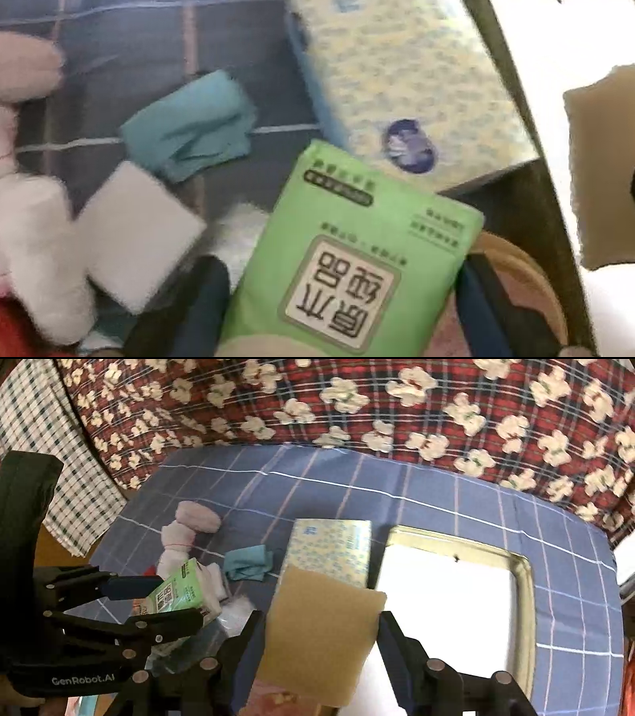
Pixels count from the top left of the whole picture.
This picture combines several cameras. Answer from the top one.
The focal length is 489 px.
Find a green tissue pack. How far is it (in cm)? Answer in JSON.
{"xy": [344, 305], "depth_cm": 10.5}
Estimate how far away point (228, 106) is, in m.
0.25
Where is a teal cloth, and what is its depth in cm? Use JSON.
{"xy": [190, 134], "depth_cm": 25.0}
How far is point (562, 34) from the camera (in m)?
0.33
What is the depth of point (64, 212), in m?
0.18
